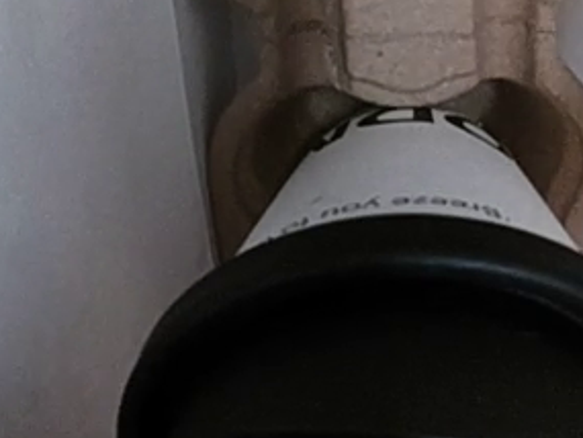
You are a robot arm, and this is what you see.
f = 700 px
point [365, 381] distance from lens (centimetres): 8
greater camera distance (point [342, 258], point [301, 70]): point [301, 70]
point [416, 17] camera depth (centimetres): 18
